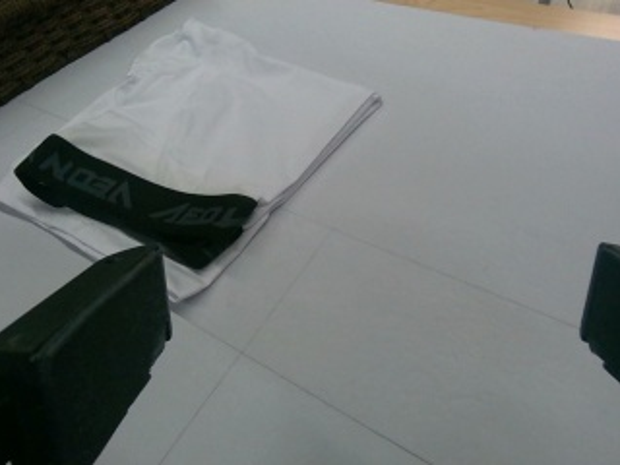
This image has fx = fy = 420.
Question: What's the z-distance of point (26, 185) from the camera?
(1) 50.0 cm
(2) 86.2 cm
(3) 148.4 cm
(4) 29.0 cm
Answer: 4

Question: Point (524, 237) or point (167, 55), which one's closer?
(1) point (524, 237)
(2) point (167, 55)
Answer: 1

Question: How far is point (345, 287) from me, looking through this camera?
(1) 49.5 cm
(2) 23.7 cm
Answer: 2

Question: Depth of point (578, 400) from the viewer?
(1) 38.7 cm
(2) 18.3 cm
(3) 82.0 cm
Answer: 2

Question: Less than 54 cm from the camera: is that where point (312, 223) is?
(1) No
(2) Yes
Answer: 2

